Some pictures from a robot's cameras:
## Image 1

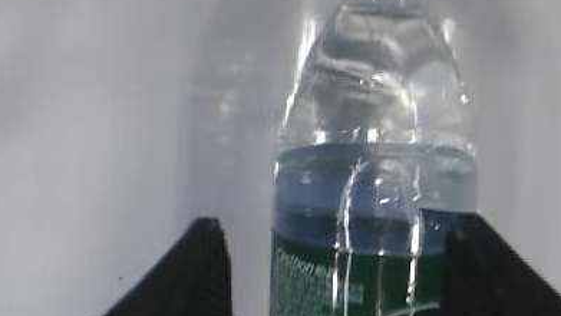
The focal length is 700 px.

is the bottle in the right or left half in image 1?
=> Right.
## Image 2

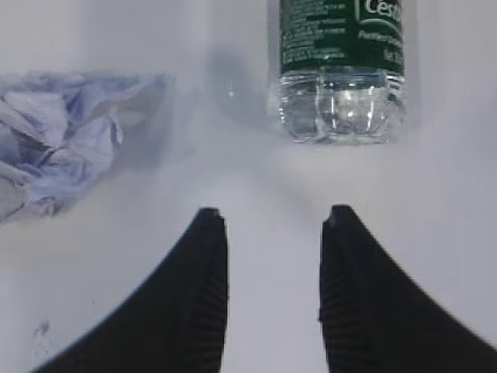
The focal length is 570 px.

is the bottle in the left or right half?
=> Right.
